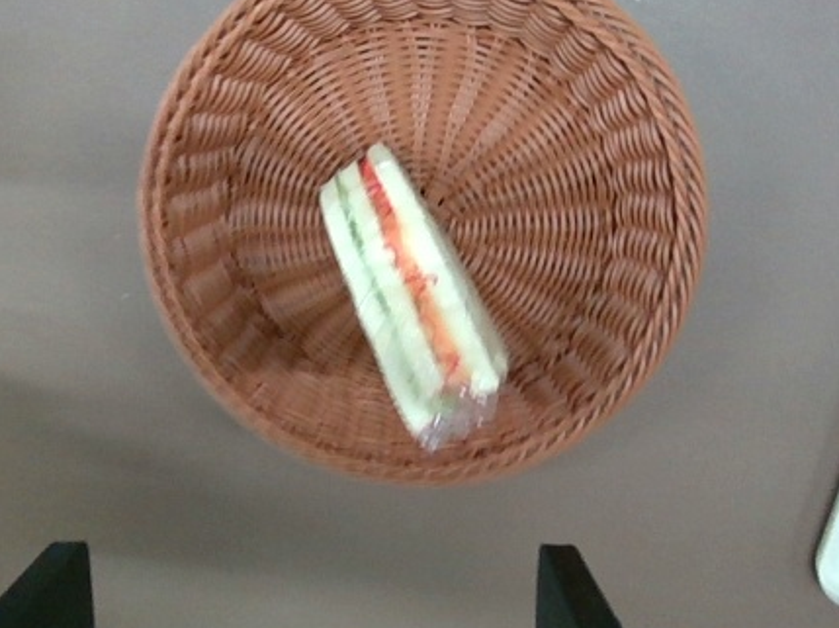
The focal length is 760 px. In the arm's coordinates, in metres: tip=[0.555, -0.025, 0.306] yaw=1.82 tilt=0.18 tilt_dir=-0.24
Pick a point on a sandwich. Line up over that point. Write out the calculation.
Sandwich: at (407, 290)
Spot straight below the gripper: (387, 274)
Gap right in the picture: about 0.010 m
Gap up in the picture: about -0.006 m
Picture right, in the arm's axes = (cos(yaw), sin(yaw)) = (cos(1.82), sin(1.82)) = (-0.247, 0.969)
Picture up, in the arm's axes = (-sin(yaw), cos(yaw)) = (-0.969, -0.247)
Move = gap right * picture right + gap up * picture up = 0.010 * (-0.247, 0.969) + (-0.006) * (-0.969, -0.247) = (0.003, 0.011) m
New position = tip + move = (0.555, -0.025) + (0.003, 0.011) = (0.558, -0.014) m
Distance to move = sqrt(0.003^2 + 0.011^2) = 0.011 m
Lined up before moving (within 0.02 m)? 0.011 < 0.02, so yes
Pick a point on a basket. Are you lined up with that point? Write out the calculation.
Basket: at (235, 224)
Spot straight below the gripper: (387, 274)
Gap right in the picture: about -0.094 m
Gap up in the picture: about 0.009 m
Picture right, in the arm's axes = (cos(yaw), sin(yaw)) = (cos(1.82), sin(1.82)) = (-0.247, 0.969)
Picture up, in the arm's axes = (-sin(yaw), cos(yaw)) = (-0.969, -0.247)
Move = gap right * picture right + gap up * picture up = -0.094 * (-0.247, 0.969) + 0.009 * (-0.969, -0.247) = (0.014, -0.093) m
New position = tip + move = (0.555, -0.025) + (0.014, -0.093) = (0.569, -0.118) m
Distance to move = sqrt(0.014^2 + (-0.093)^2) = 0.094 m
Lined up (within 0.02 m)? 0.094 >= 0.02, so no
